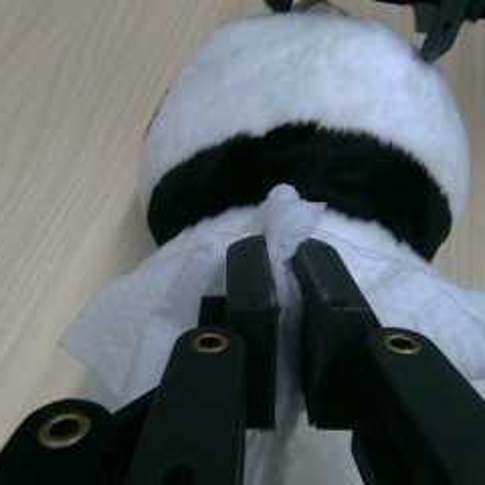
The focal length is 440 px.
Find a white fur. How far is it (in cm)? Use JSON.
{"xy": [326, 69], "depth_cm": 15.6}
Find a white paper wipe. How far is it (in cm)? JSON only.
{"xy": [407, 306], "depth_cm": 9.7}
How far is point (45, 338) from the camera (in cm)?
22.6
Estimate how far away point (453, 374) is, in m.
0.063
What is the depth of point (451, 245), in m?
0.267
